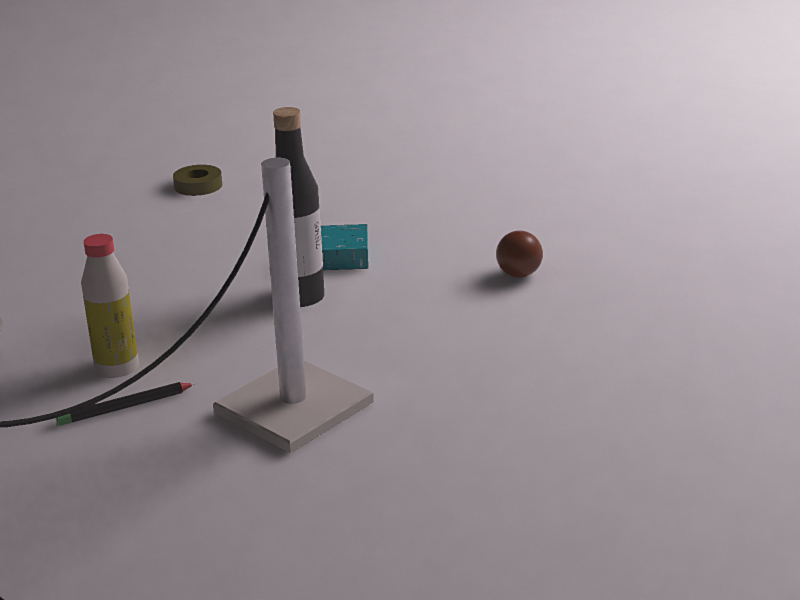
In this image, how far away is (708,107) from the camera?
2.095 m

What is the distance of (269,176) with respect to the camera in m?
1.215

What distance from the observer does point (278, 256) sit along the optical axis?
49.32 inches

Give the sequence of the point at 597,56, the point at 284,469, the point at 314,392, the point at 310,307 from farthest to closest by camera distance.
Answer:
the point at 597,56, the point at 310,307, the point at 314,392, the point at 284,469

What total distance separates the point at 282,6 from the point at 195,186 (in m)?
0.951

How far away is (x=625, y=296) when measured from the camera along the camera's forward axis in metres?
1.545

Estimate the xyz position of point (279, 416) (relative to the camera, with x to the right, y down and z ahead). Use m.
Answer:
(-0.120, 0.116, 1.311)

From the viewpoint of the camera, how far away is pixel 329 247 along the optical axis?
161.8 centimetres

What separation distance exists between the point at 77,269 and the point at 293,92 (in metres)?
0.682

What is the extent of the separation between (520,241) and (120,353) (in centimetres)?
48.6

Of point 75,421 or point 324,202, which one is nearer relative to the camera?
point 75,421

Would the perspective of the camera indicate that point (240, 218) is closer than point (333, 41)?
Yes

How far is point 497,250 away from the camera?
5.184 ft

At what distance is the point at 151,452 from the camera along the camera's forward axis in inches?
50.70

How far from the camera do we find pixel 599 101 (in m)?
2.133

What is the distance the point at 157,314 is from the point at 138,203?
0.331 metres

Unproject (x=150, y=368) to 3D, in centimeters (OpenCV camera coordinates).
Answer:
(-22.3, 6.1, 117.7)
